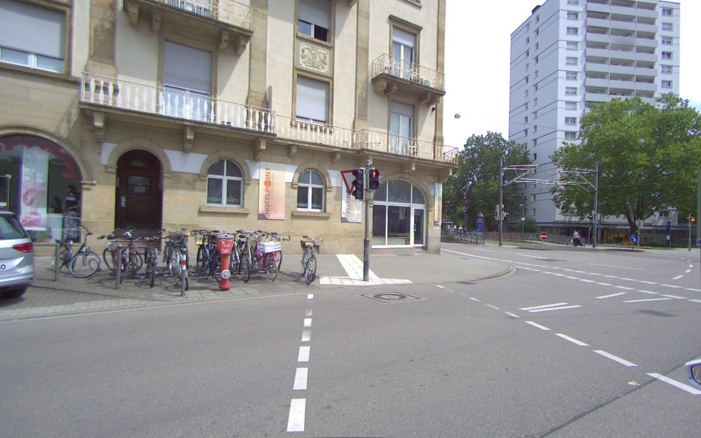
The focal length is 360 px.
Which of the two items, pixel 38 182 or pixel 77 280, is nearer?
pixel 77 280

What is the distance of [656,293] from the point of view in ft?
28.2

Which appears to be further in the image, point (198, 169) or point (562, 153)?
point (562, 153)

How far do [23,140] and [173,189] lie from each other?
167 inches

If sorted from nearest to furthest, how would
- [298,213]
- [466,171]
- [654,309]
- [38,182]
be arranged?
[654,309]
[38,182]
[298,213]
[466,171]

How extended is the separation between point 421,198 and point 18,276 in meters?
16.5

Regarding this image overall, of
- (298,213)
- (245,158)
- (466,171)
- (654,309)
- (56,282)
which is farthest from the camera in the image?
(466,171)

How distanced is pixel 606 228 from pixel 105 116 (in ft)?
267

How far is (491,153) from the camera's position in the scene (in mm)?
73013

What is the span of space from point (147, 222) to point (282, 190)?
5646mm

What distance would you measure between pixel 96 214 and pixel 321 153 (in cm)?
853

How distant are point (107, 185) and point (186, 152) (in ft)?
8.80

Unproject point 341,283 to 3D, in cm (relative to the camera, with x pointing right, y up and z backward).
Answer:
(-30, -154, -937)

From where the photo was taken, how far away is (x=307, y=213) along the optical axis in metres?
15.5

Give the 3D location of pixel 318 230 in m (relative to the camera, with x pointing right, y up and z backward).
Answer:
(-1.53, -0.37, -15.85)

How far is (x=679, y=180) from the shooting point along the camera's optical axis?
45.8 meters

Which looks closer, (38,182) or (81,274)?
(81,274)

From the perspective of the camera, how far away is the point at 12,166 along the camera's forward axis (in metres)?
14.6

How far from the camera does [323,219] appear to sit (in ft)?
52.3

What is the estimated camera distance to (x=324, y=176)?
15994 mm

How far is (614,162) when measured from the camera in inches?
1971

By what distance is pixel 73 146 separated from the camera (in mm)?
11230

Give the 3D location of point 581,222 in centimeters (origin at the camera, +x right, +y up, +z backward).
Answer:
(4219, -12, -6658)
